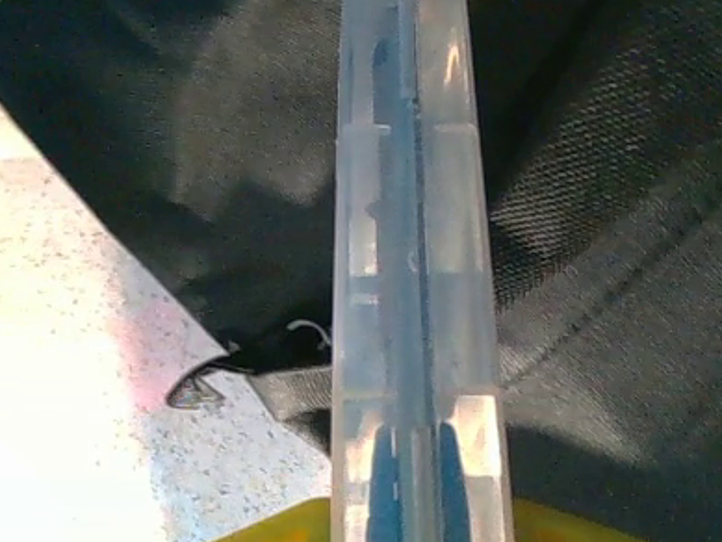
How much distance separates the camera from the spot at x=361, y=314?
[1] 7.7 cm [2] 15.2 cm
1

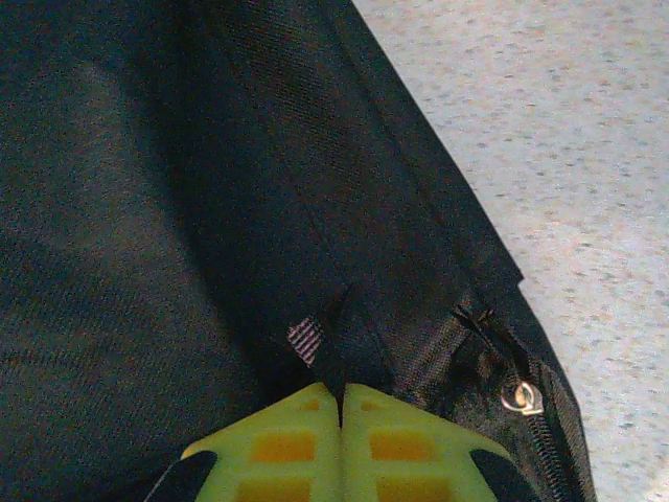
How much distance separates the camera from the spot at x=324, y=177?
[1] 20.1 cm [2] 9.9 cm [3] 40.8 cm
1

